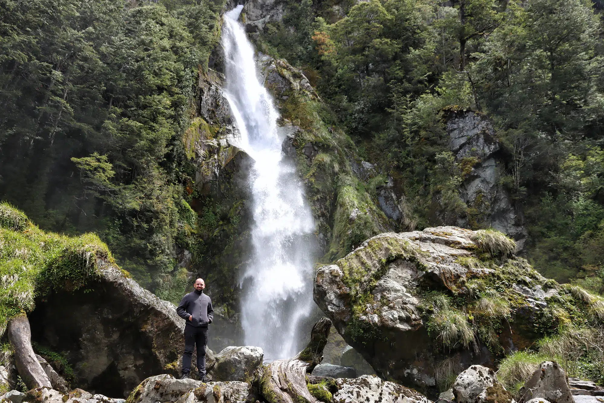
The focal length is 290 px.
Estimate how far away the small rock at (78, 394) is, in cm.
424.2
